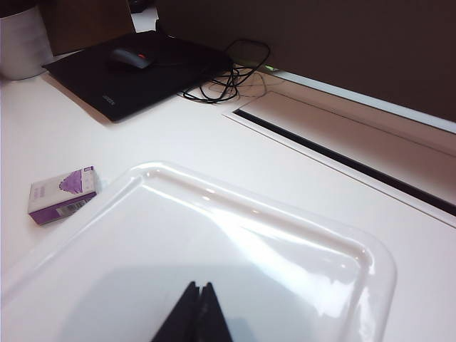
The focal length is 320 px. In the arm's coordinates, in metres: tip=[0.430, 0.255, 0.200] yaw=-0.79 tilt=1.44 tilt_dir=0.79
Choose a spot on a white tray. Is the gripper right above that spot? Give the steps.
White tray: pixel (295, 276)
Spot straight below the gripper: below the image
Error right in the image: about 0.050 m
Error up in the image: about 0.115 m
Image right, in the arm's axes = (cos(yaw), sin(yaw)) = (cos(-0.79), sin(-0.79)) = (0.704, -0.710)
Image up, in the arm's axes = (-sin(yaw), cos(yaw)) = (0.710, 0.704)
Move = error right * image right + error up * image up = 0.050 * (0.704, -0.710) + 0.115 * (0.710, 0.704) = (0.117, 0.045) m
Target = tip + move = (0.430, 0.255) + (0.117, 0.045) = (0.547, 0.300) m
Distance to move = sqrt(0.117^2 + 0.045^2) = 0.125 m
Lined up (within 0.02 m)? 0.125 >= 0.02, so no
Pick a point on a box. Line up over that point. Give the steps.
Box: pixel (58, 196)
Spot straight below the gripper: below the image
Error right in the image: about -0.204 m
Error up in the image: about 0.212 m
Image right, in the arm's axes = (cos(yaw), sin(yaw)) = (cos(-0.79), sin(-0.79)) = (0.704, -0.710)
Image up, in the arm's axes = (-sin(yaw), cos(yaw)) = (0.710, 0.704)
Move = error right * image right + error up * image up = -0.204 * (0.704, -0.710) + 0.212 * (0.710, 0.704) = (0.007, 0.294) m
Target = tip + move = (0.430, 0.255) + (0.007, 0.294) = (0.437, 0.549) m
Distance to move = sqrt(0.007^2 + 0.294^2) = 0.294 m
Lined up to begin with (within 0.02 m)? 0.294 >= 0.02, so no
